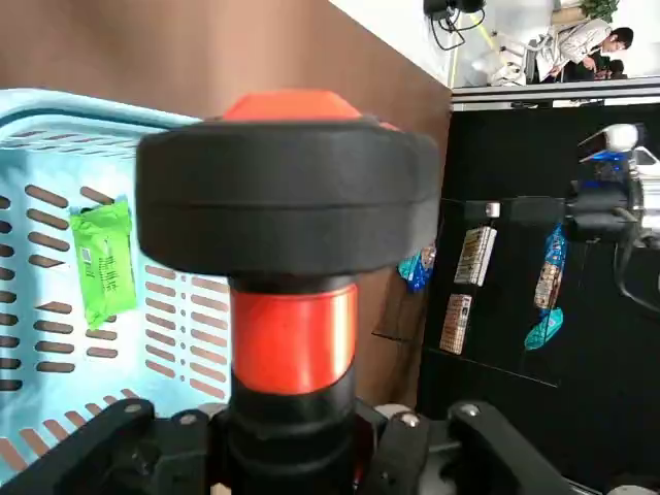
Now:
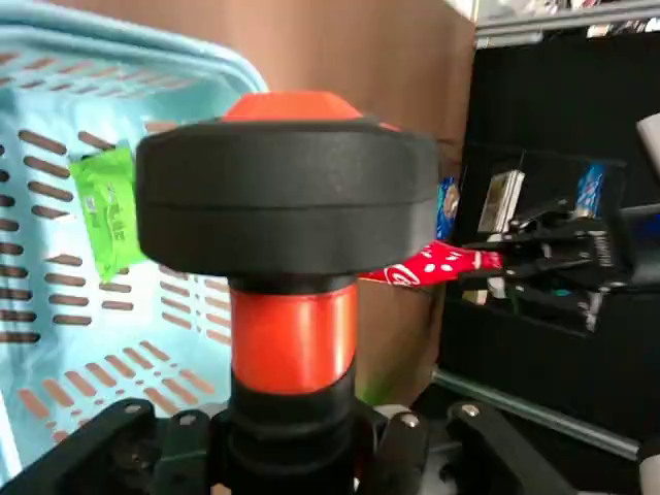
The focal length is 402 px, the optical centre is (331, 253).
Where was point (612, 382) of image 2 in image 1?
[584, 433]
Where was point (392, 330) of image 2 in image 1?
[370, 378]
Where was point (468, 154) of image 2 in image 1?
[445, 208]
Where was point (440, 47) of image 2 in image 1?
[419, 111]
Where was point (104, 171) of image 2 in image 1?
[102, 224]
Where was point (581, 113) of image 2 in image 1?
[547, 176]
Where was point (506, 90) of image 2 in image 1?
[480, 151]
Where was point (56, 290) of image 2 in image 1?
[43, 337]
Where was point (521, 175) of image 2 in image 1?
[493, 232]
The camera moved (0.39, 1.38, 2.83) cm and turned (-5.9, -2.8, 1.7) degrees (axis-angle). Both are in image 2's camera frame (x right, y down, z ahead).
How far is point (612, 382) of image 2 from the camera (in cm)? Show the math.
In image 1: (584, 433)
Lens distortion: small
Without the rotation = (584, 433) rotated by (5.9, 2.8, -1.7) degrees = (606, 383)
Shift in x = 606 - 612 = -6 px, too small to triangulate
Depth by eye ~ 112.2 cm
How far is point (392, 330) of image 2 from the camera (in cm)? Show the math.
In image 1: (370, 378)
Lens distortion: small
Without the rotation = (370, 378) rotated by (5.9, 2.8, -1.7) degrees = (392, 333)
Shift in y = 333 - 330 = 3 px, too small to triangulate
Depth by eye ~ 107.7 cm
